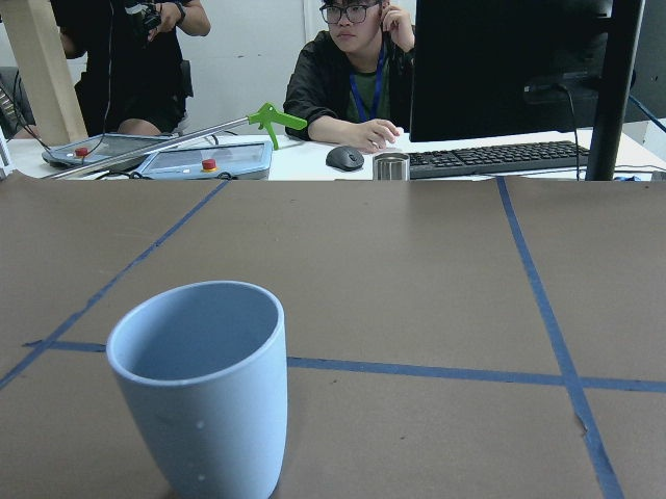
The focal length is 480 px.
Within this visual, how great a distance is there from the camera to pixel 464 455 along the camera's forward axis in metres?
0.276

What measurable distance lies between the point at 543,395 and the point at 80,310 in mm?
390

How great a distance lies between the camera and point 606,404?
0.304m

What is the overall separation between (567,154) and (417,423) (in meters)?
0.914

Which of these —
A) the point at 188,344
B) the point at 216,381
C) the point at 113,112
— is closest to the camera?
the point at 216,381

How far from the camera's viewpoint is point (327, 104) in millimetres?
1438

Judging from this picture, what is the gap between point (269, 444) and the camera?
23.8 centimetres

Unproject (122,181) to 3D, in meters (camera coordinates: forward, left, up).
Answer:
(0.762, 0.336, 0.106)

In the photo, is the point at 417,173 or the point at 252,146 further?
the point at 252,146

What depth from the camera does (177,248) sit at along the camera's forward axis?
54.2cm

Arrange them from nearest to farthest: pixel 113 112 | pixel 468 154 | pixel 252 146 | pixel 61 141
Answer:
pixel 468 154 < pixel 252 146 < pixel 61 141 < pixel 113 112

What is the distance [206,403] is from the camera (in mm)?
199

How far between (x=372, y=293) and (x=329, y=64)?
1.147 meters

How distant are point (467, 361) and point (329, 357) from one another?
101 mm

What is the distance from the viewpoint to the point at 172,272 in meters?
0.493

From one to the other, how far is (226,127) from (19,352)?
2.905 ft

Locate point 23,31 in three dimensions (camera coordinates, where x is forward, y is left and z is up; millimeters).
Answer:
(1301, 846, 589)

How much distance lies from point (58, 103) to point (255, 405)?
147.7 cm

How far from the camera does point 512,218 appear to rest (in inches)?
22.02

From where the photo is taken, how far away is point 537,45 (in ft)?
2.282

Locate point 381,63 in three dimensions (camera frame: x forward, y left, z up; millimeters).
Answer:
(1365, -134, 523)

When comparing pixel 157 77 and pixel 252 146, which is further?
pixel 157 77

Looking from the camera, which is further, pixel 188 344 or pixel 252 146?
pixel 252 146
